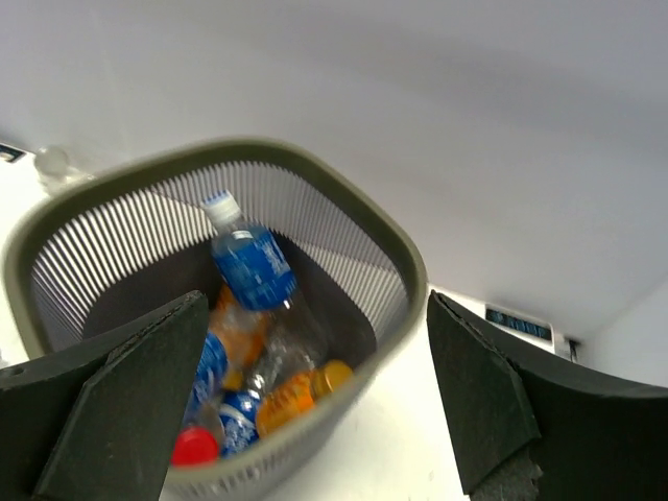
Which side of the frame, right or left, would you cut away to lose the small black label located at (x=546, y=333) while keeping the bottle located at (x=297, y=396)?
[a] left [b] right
b
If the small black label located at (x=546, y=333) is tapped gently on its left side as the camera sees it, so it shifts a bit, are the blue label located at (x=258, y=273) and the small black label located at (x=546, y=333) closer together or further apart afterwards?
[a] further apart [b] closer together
a
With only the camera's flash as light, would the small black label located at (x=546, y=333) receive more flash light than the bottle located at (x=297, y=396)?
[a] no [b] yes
a
